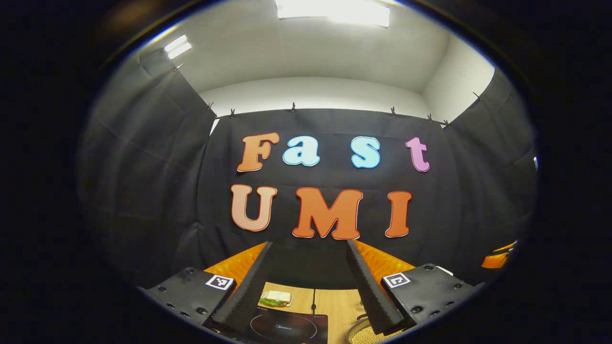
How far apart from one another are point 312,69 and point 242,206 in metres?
2.442

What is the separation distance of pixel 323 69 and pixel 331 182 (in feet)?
7.313

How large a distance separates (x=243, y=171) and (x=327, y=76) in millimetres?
2280

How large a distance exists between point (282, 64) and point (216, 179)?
2.224m

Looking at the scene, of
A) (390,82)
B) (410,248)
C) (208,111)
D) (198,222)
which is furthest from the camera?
(390,82)

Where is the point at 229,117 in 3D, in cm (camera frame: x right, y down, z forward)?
(-67.8, -55.8, 115.9)

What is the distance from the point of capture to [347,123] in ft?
3.218

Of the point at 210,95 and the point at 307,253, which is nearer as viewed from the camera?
the point at 307,253

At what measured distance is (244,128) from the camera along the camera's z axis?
110.4 centimetres

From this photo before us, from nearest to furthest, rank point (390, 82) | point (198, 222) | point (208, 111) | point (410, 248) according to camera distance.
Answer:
1. point (410, 248)
2. point (198, 222)
3. point (208, 111)
4. point (390, 82)

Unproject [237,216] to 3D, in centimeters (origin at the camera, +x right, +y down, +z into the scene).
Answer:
(-43.0, 31.6, 86.1)

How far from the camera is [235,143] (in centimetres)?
106.1

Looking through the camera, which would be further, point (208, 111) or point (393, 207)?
point (208, 111)

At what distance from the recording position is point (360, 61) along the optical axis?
5.257ft

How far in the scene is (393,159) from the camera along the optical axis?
82.5 cm

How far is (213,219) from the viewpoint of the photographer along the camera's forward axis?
86.8 cm

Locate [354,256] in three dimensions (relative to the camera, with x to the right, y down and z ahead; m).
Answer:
(0.042, 0.085, 0.112)

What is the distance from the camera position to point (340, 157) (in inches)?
35.22

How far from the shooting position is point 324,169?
2.899 ft

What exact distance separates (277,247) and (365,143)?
89.0 centimetres

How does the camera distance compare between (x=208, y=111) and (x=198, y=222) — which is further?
(x=208, y=111)

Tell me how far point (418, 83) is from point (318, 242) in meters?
2.982

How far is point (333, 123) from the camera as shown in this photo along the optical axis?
3.281 ft
